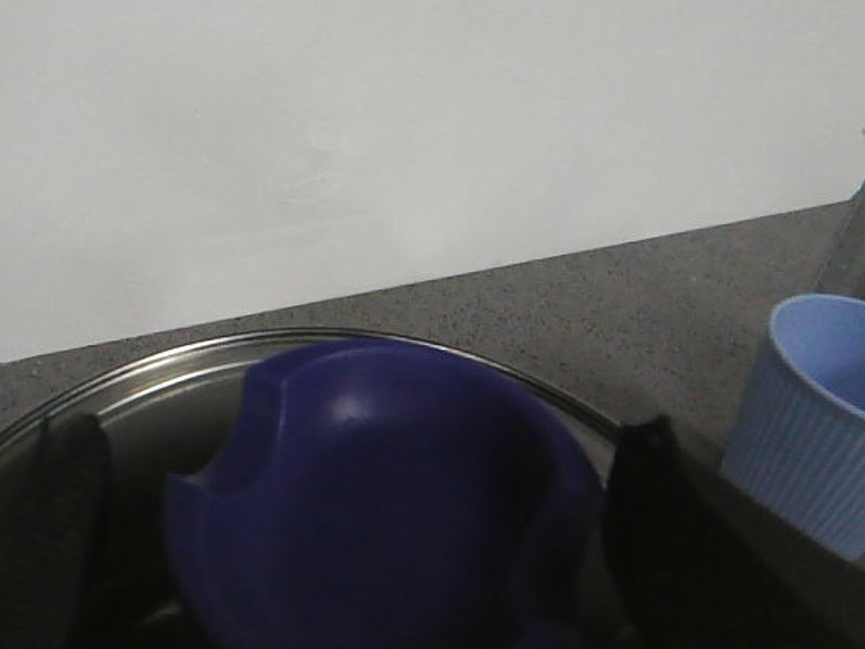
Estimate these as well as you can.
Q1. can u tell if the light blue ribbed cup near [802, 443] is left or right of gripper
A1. right

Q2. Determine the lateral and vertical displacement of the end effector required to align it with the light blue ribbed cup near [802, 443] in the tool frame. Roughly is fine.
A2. 7 inches right, then 4 inches down

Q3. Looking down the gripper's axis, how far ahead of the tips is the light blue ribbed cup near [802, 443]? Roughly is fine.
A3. around 6 inches

